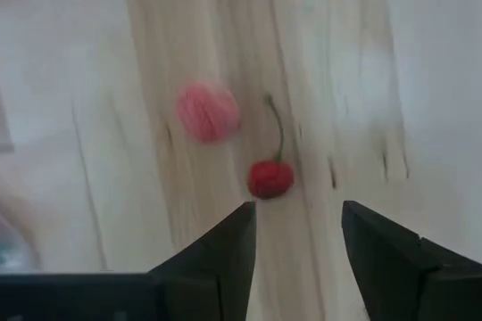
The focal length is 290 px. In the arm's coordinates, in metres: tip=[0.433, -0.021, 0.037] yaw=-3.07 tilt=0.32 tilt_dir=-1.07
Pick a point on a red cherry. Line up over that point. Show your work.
Red cherry: at (271, 178)
Going straight down, the gripper lands at: (303, 190)
Error right in the image ~ -0.015 m
Error up in the image ~ 0.008 m
Image right, in the arm's axes = (cos(yaw), sin(yaw)) = (cos(-3.07), sin(-3.07)) = (-0.997, -0.072)
Image up, in the arm's axes = (-sin(yaw), cos(yaw)) = (0.072, -0.997)
Move = error right * image right + error up * image up = -0.015 * (-0.997, -0.072) + 0.008 * (0.072, -0.997) = (0.016, -0.007) m
New position = tip + move = (0.433, -0.021) + (0.016, -0.007) = (0.449, -0.028) m
Length of the move = sqrt(0.016**2 + (-0.007)**2) = 0.017 m
Lined up before moving (within 0.02 m)? 0.017 < 0.02, so yes
